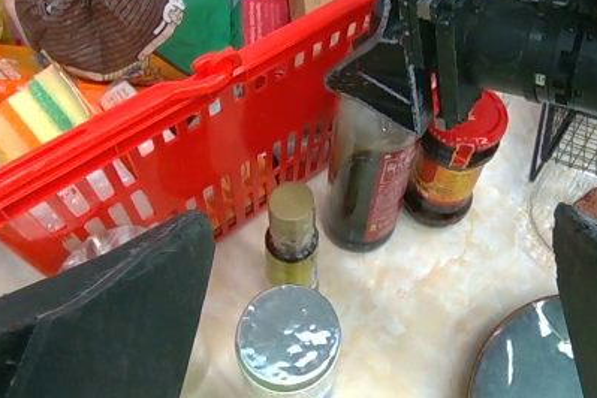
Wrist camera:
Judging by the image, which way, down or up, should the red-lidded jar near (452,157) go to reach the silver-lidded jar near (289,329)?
down
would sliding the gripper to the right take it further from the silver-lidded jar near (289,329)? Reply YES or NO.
YES
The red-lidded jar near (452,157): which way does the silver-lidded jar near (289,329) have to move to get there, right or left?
right
